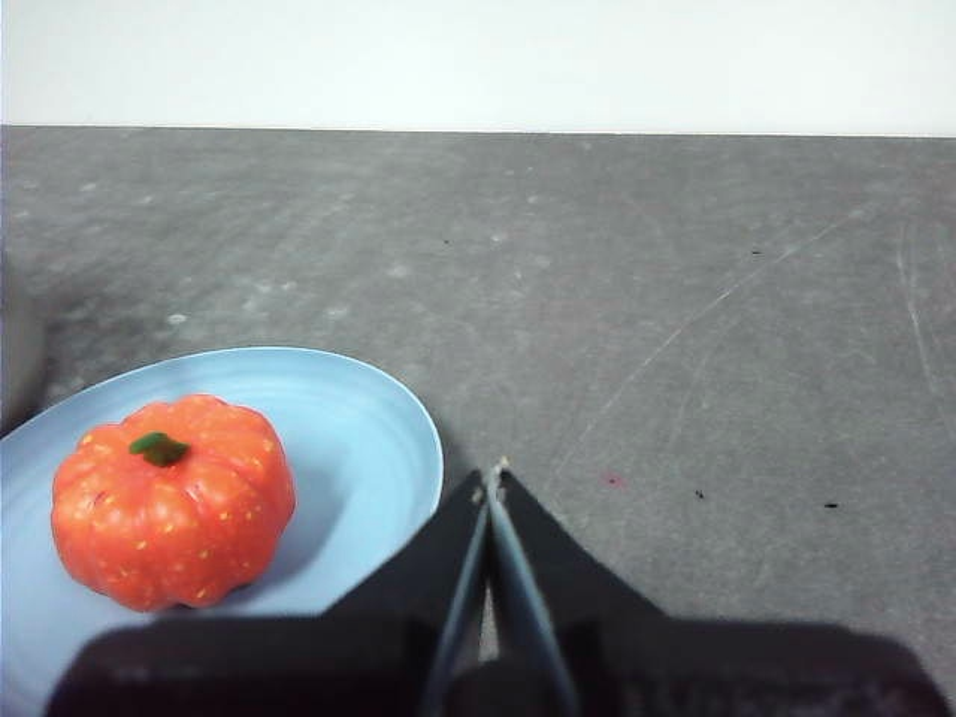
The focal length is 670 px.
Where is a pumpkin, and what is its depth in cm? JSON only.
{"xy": [174, 496], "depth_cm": 22.4}
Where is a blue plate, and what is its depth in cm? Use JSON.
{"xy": [360, 439], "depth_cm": 31.9}
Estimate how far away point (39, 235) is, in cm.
54.7
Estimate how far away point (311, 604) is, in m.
0.25
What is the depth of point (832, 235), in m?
0.49
